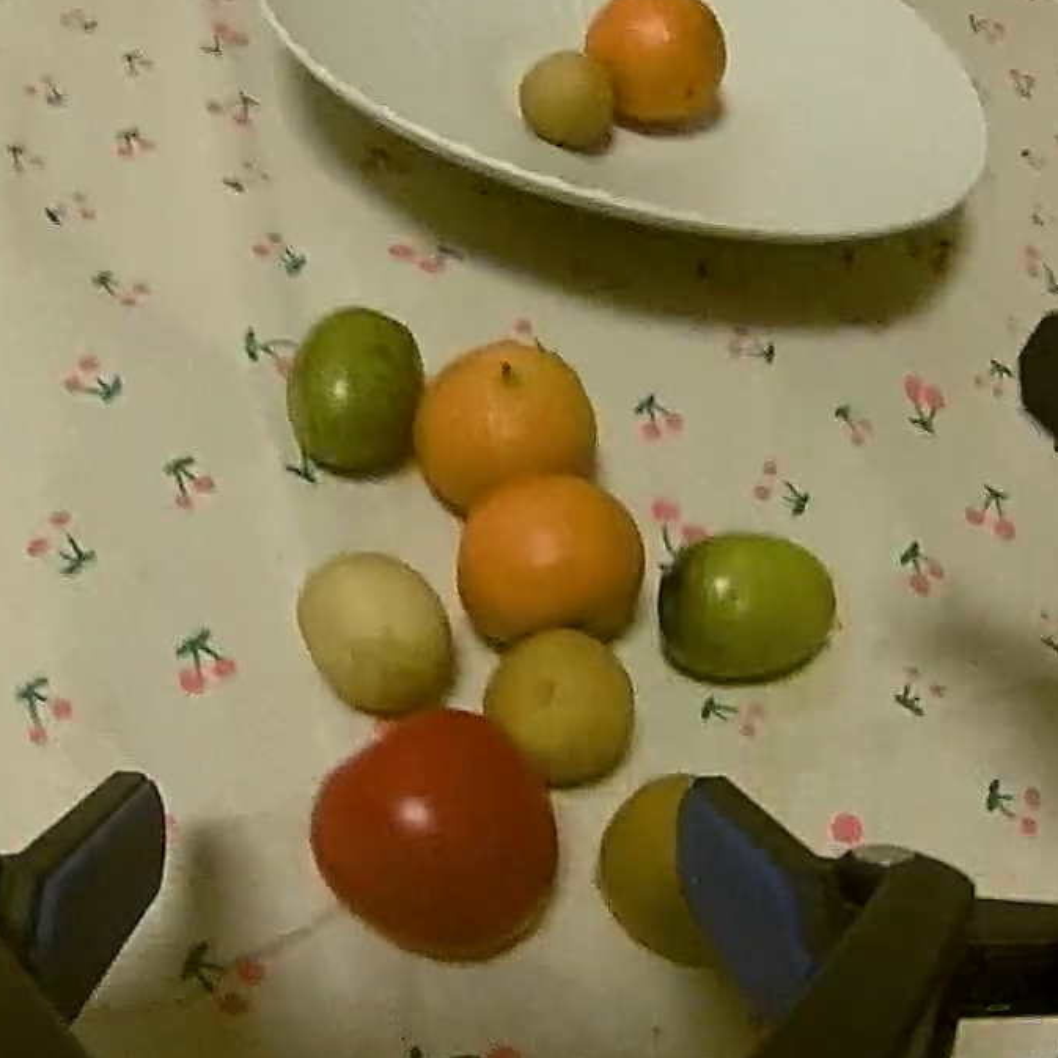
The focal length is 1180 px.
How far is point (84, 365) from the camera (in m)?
0.240
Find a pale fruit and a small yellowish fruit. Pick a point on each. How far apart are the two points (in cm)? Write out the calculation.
Pale fruit: pixel (376, 634), depth ≈ 19.4 cm
Small yellowish fruit: pixel (560, 705), depth ≈ 19.0 cm
Difference across the image ≈ 3.2 cm
Depth difference = 19.4 - 19.0 = 0.4 cm
Straight-line distance = √(difference across the image² + depth difference²) = √(3.2² + 0.4²) = 3.2 cm
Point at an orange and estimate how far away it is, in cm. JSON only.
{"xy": [654, 57], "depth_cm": 30.5}
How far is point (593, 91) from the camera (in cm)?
29.7
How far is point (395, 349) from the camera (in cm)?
23.1
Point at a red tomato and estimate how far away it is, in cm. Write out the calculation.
Location: (434, 830)
Opposite edges: (355, 917), (530, 769)
Apparent span = √((530 - 355)² + (917 - 769)²) = 229 px
True span ≈ 3.5 cm
Depth = focal length · true span / apparent span = 1180 · 3.5 / 229 = 18.0 cm
